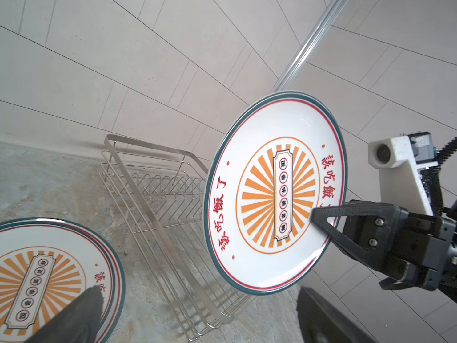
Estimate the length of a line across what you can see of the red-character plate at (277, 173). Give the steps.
True size ≈ 17.7 cm
Edge pixels: (237, 288), (310, 96)
Apparent size = √((310 - 237)² + (288 - 96)²) = 205 px
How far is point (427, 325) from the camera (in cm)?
51.4
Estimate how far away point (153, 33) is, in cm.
47.4
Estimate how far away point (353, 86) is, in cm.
67.3
